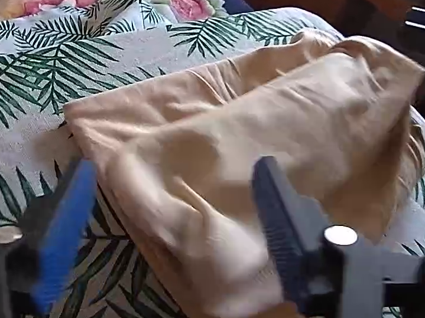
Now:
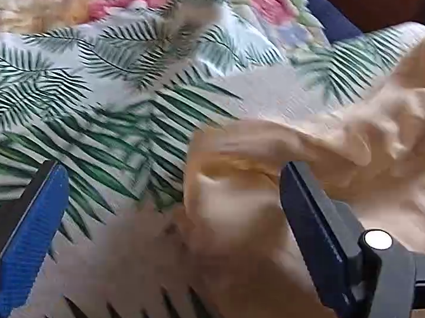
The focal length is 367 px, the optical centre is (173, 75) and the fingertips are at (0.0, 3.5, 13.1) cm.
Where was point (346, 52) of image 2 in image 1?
[216, 23]
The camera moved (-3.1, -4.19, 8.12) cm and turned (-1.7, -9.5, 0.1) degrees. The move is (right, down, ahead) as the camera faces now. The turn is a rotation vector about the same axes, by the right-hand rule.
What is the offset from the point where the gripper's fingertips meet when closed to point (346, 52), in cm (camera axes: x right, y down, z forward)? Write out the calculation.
Same point in image 1: (216, 23)
Lens distortion: too large to triangulate
Depth by eye ≈ 24.7 cm
Right of the camera ≈ 12.7 cm
Down from the camera ≈ -1.7 cm
From the fingertips = (right, down, depth) − fingertips = (12.7, -1.7, 24.7) − (0.0, 3.5, 13.1) = (12.7, -5.2, 11.6) cm
Between the fingers? no
